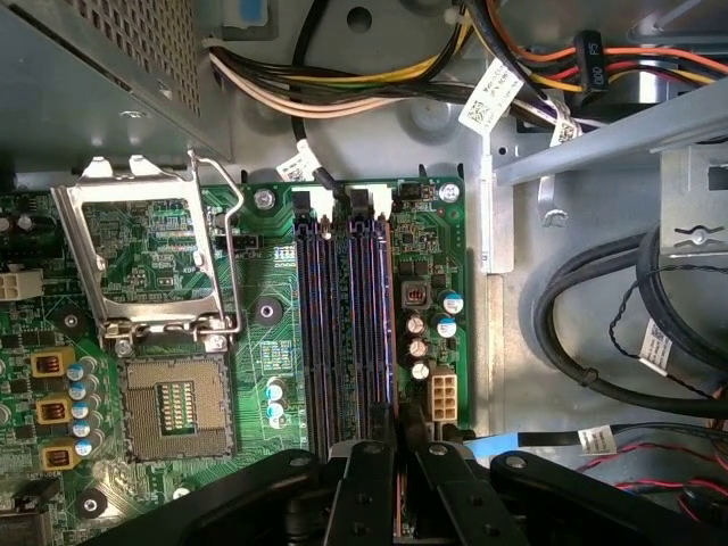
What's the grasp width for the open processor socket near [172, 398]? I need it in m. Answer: 0.041
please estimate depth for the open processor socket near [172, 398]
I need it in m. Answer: 0.177
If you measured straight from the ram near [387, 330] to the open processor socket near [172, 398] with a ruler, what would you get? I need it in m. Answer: 0.090
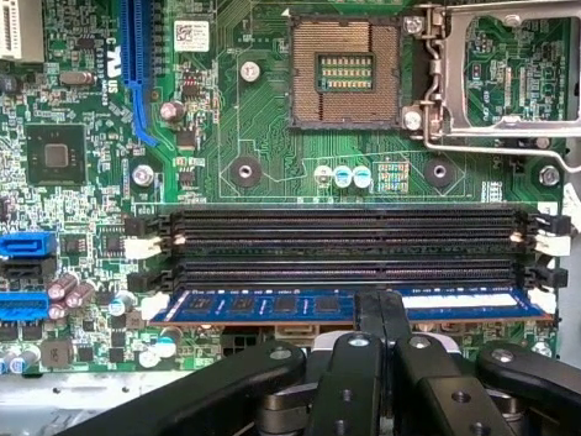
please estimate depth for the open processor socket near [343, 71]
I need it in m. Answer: 0.185
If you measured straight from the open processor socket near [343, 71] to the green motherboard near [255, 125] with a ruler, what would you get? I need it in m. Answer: 0.039
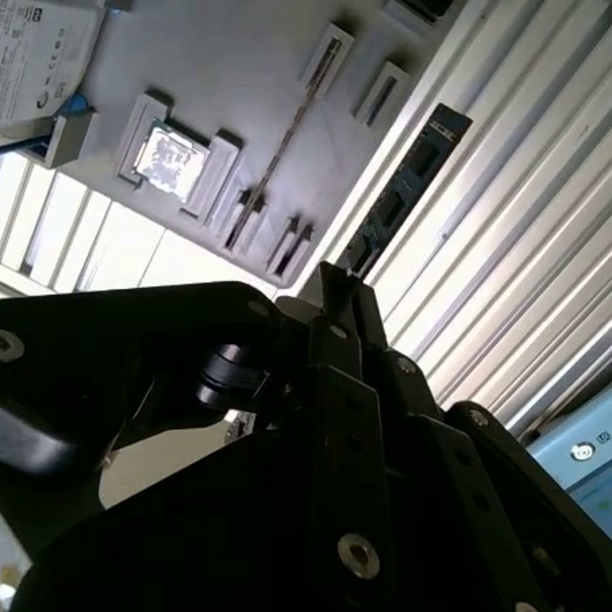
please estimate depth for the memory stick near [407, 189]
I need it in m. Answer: 0.147
